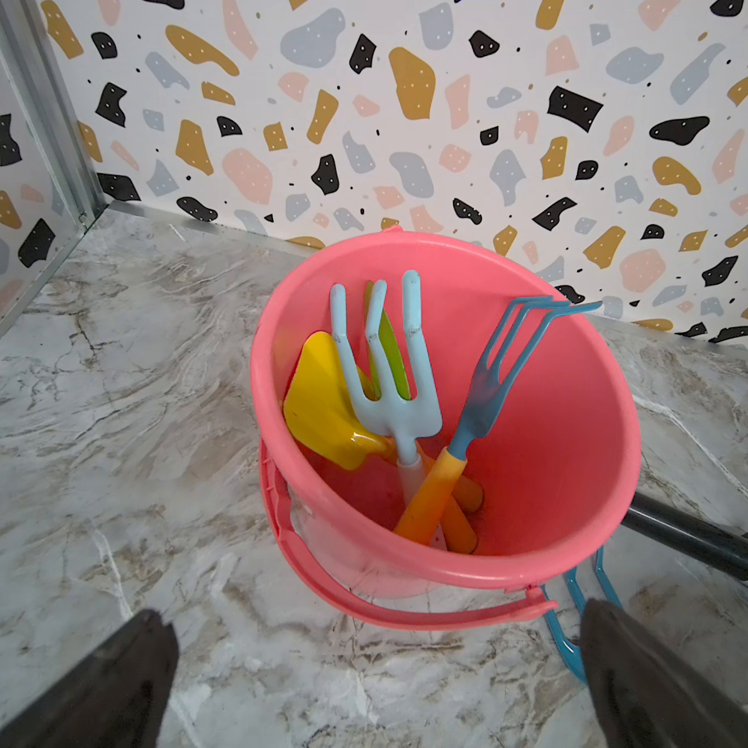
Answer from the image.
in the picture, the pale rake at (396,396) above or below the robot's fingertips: above
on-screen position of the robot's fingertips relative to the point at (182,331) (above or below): below
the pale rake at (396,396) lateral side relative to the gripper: right
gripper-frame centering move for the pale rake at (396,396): right: 1.2 cm / down: 3.4 cm
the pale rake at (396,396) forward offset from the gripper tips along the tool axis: 17.0 cm
